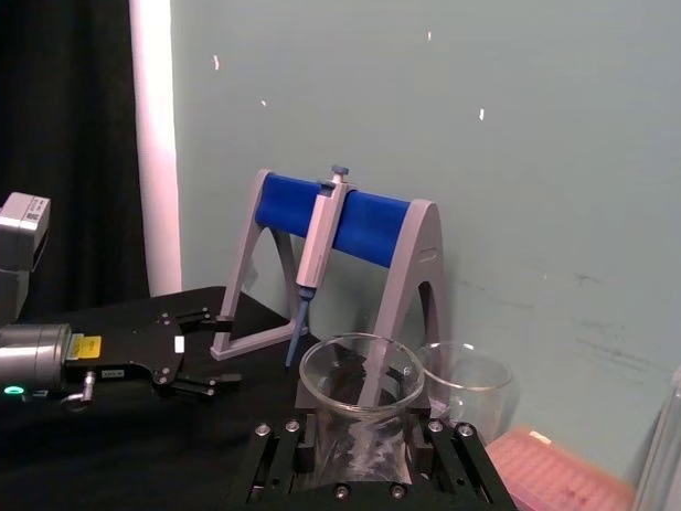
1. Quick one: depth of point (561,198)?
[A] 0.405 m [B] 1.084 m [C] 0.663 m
A
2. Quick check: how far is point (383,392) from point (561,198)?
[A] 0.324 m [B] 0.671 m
A
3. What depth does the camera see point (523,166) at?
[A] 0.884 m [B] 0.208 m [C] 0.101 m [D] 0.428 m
D
